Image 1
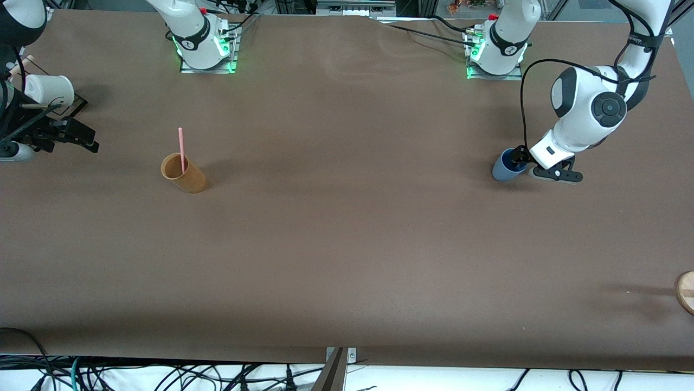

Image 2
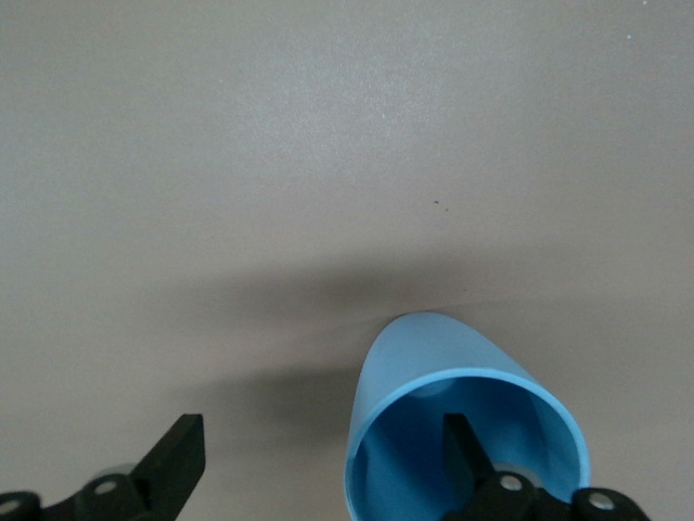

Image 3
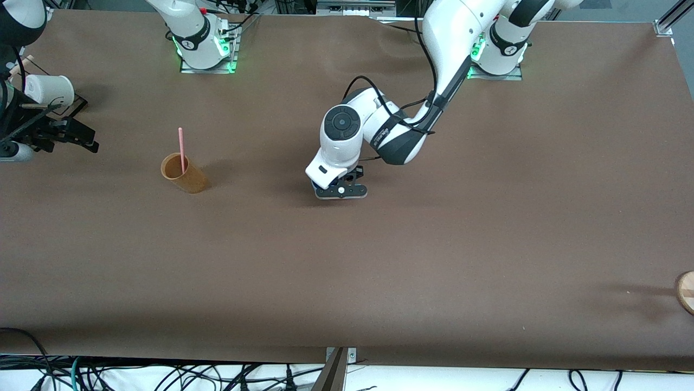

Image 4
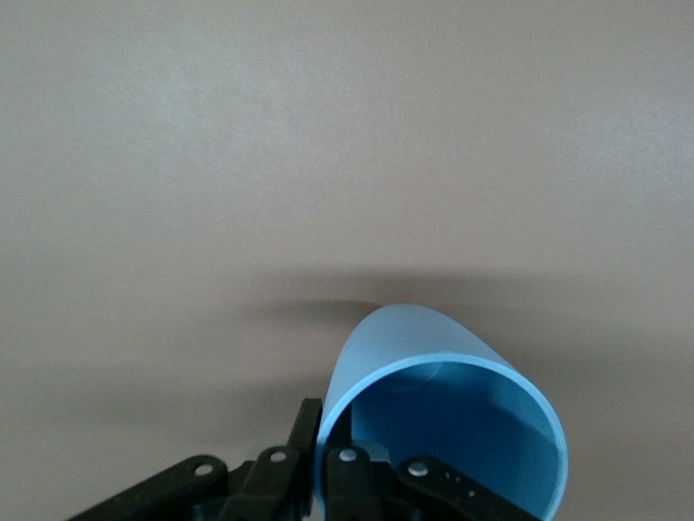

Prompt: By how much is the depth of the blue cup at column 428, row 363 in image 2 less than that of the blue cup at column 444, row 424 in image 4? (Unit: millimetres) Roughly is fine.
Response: 65 mm

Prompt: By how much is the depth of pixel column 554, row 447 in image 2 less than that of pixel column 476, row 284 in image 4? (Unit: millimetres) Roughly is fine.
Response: 79 mm

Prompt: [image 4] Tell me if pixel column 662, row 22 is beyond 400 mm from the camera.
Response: no

